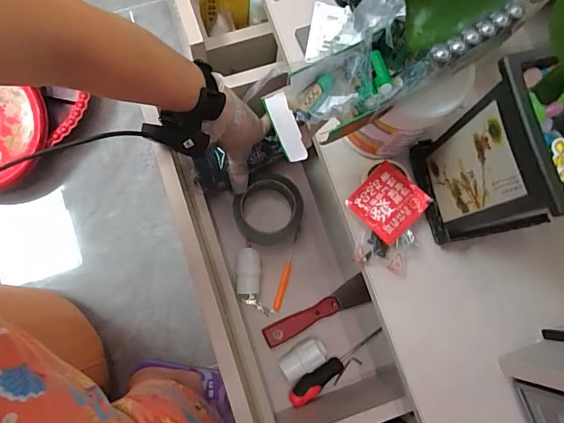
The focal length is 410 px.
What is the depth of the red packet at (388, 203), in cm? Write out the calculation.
Opposite edges: (366, 176), (414, 223)
Physical size: about 6.9 cm
Size in pixels = sqrt((414 - 366)^2 + (223 - 176)^2) = 67 px
Depth = focal length * physical size / size in pixels = 410 * 6.9 / 67 = 42.2 cm
